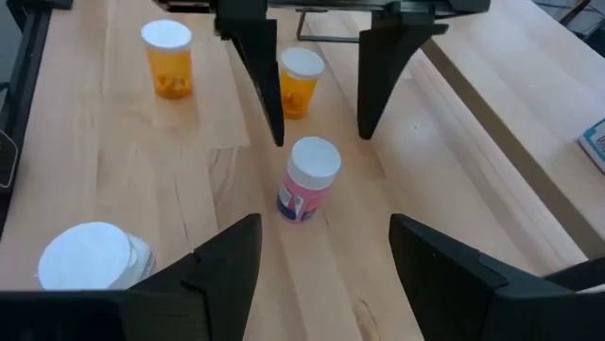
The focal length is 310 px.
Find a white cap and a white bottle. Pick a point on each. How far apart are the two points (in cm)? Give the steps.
White cap: pixel (307, 180), depth ≈ 22.2 cm
White bottle: pixel (95, 256), depth ≈ 14.5 cm
Offset across the image ≈ 10.9 cm
Depth offset = 22.2 − 14.5 = 7.7 cm
Distance = √(offset across the image² + depth offset²) = √(10.9² + 7.7²) = 13.3 cm
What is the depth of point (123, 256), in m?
0.150
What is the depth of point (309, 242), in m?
0.270
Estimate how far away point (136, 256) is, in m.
0.158
